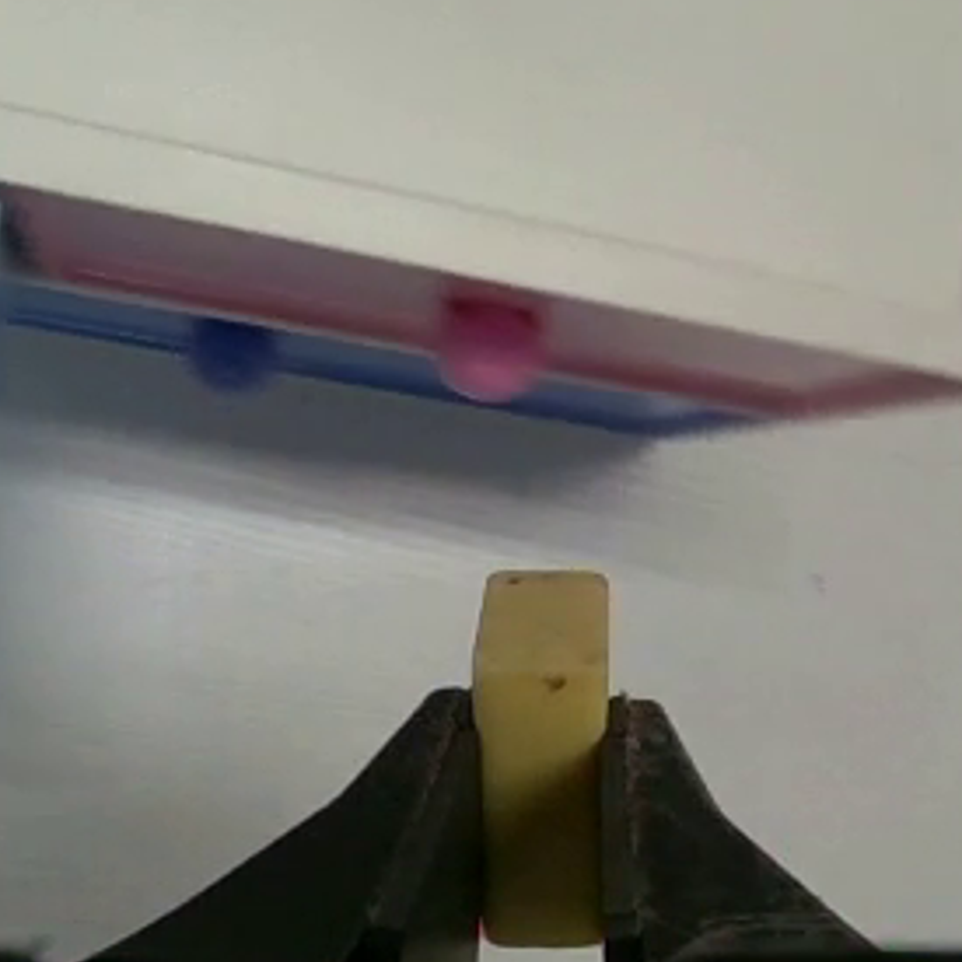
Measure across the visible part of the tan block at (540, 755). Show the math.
Real span ≈ 3.8 cm
Edge pixels: (540, 571), (540, 946)
Span in the image = 946 - 571 = 375 px
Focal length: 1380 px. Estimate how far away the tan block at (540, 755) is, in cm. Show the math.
Depth = focal length * real span / span in the image = 1380 * 3.8 / 375 = 14.0 cm
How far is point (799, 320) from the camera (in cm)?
20.6
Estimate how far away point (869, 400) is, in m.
0.250
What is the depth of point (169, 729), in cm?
33.3
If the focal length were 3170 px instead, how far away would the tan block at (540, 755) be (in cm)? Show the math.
Depth = focal length * real span / span in the image = 3170 * 3.8 / 375 = 32.1 cm
